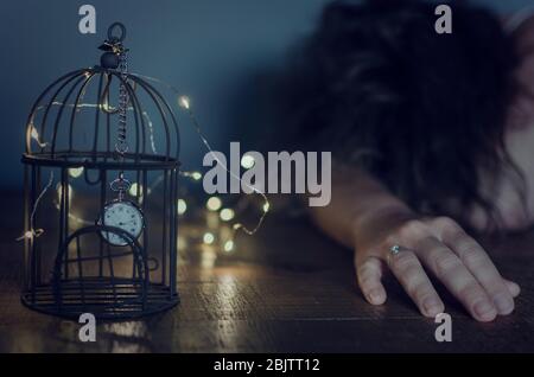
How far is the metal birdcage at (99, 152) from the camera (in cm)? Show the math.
Opposite edges: (114, 22), (110, 318)
Physical size ≈ 32.2 cm
Apparent size = √((114 − 110)² + (318 − 22)²) = 296 px
Focal length ≈ 780 px
Depth = focal length × physical size ÷ apparent size = 780 × 32.2 ÷ 296 = 84.9 cm
